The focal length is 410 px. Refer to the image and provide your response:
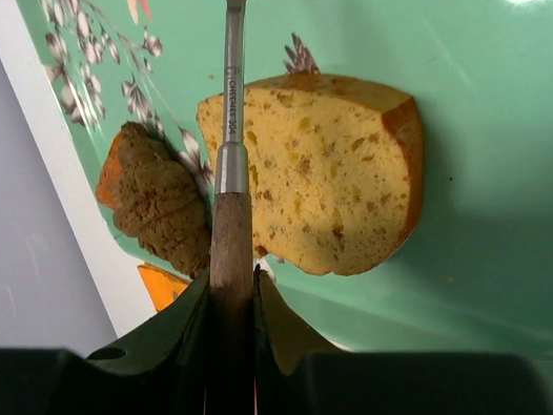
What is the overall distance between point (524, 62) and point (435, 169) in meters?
0.04

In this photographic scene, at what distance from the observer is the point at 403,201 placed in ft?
0.43

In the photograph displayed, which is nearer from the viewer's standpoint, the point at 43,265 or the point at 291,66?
the point at 291,66

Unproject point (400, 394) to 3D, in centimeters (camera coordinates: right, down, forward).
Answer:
(1.0, 1.4, 3.1)

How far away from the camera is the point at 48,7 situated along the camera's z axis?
0.37m

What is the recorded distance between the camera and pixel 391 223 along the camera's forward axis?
13.8cm

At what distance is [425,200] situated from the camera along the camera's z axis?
153 mm

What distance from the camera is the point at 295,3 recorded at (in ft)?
0.54

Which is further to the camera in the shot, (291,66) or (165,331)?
(291,66)

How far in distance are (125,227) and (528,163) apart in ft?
0.74

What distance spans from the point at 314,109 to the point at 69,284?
765 millimetres

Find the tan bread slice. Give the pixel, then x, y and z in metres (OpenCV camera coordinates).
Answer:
(322, 167), at (0.016, -0.014, 0.151)

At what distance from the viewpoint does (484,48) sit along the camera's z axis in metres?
0.12

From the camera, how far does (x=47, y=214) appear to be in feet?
2.38

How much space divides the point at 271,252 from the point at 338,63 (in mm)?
87

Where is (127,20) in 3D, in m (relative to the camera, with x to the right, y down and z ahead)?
(-0.097, -0.121, 0.267)

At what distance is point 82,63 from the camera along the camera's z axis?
0.36m

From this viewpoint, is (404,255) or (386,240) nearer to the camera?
(386,240)
